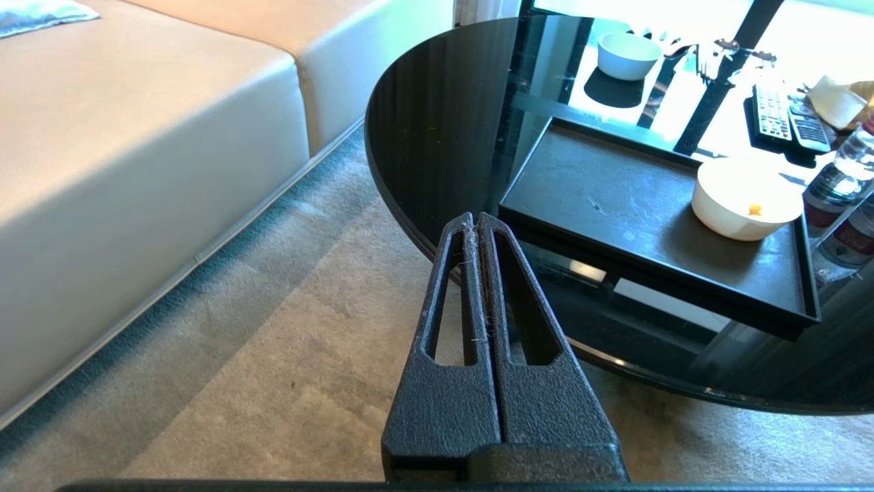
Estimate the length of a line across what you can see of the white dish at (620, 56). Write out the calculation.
Real size ≈ 11.6 cm
Endpoints: (598, 55), (659, 58)
Apparent size = √((659 − 598)² + (58 − 55)²) = 61 px
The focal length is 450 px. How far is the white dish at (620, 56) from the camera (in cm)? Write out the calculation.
Distance from the camera = focal length × real size ÷ apparent size = 450 × 11.6 ÷ 61 = 85.6 cm
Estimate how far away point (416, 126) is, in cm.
67.7
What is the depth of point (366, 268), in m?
1.055
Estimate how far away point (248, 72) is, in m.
0.825
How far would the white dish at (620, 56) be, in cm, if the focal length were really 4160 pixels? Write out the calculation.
Distance from the camera = focal length × real size ÷ apparent size = 4160 × 11.6 ÷ 61 = 791.1 cm
